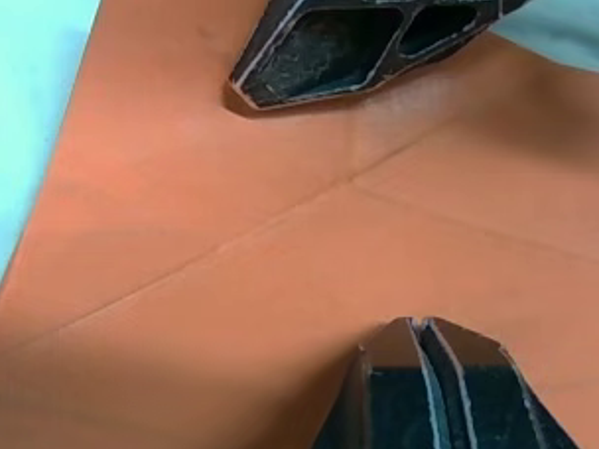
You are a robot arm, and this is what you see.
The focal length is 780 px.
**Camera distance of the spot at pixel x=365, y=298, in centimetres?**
Approx. 10.4 centimetres

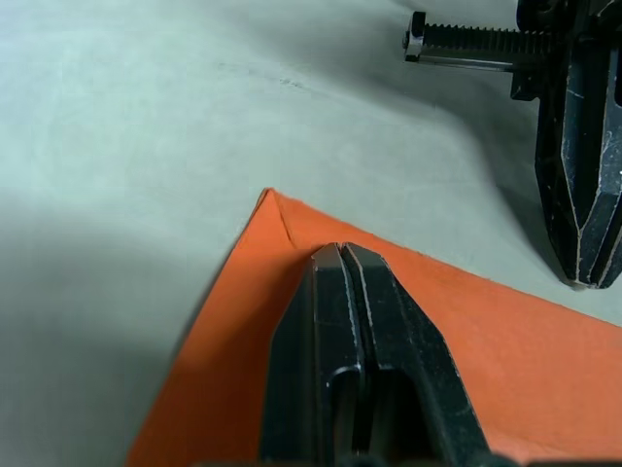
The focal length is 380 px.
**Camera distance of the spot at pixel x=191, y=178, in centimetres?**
Approx. 11.2 centimetres

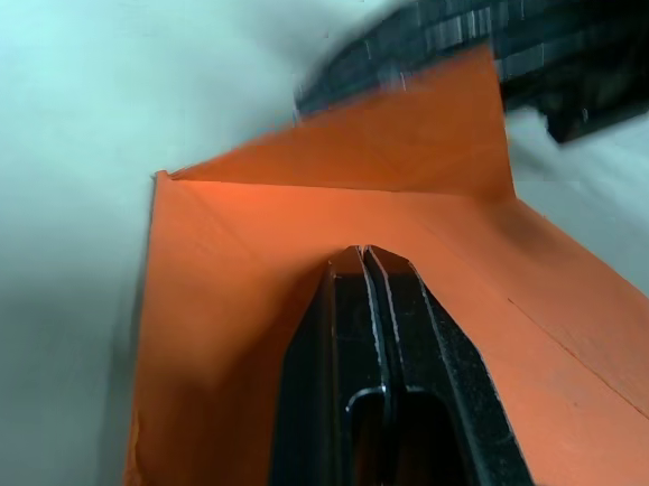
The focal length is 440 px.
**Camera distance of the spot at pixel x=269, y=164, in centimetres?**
Approx. 10.6 centimetres

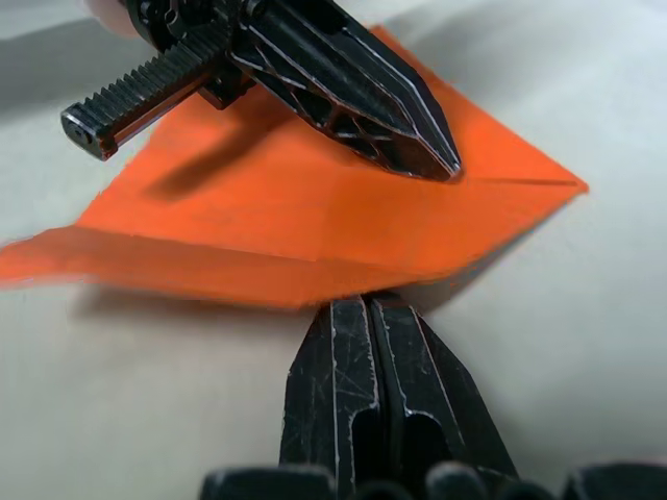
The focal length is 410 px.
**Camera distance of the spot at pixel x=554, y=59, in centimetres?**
Approx. 15.3 centimetres

